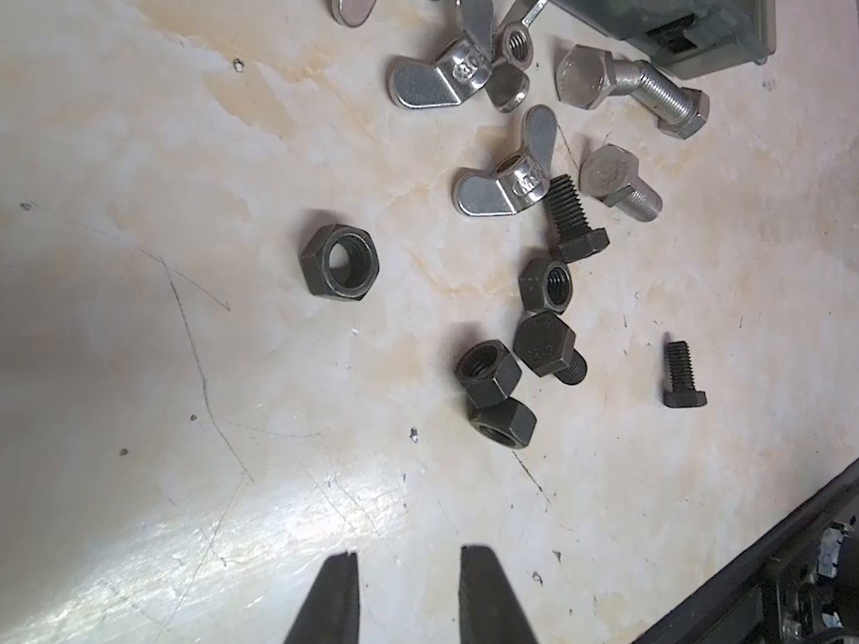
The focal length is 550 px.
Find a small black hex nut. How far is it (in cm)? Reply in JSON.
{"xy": [344, 283], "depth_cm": 16.7}
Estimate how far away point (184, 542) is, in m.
0.141
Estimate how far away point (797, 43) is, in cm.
45.3
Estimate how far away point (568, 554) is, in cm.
23.6
